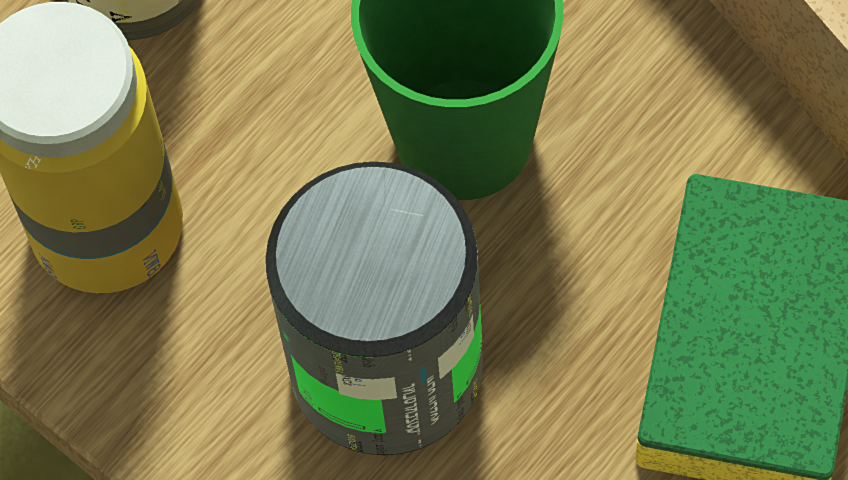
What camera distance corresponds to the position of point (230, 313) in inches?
41.78

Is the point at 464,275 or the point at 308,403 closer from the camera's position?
the point at 464,275

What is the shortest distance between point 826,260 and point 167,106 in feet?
0.889

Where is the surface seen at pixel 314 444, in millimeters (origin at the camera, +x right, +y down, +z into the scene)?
(-42, 78, 1038)

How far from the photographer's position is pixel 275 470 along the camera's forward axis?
1.035 m

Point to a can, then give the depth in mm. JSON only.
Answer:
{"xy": [378, 306], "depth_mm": 941}

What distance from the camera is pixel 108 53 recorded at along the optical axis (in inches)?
37.65

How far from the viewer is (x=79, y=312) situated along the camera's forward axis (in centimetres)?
106.4

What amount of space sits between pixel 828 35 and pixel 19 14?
299mm

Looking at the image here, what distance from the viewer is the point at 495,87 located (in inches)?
43.00

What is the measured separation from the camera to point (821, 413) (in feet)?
3.292

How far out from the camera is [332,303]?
0.942m

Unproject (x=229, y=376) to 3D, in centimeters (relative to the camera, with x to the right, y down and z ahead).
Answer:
(-7.5, 5.2, 105.1)

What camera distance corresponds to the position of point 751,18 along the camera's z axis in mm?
1080

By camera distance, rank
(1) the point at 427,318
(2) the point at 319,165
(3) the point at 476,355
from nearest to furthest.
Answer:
(1) the point at 427,318, (3) the point at 476,355, (2) the point at 319,165

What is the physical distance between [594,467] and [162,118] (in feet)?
0.742

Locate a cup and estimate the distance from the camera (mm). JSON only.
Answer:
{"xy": [459, 68], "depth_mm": 1087}

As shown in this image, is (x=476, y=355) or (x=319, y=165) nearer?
(x=476, y=355)

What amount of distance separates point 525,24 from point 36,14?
191 mm
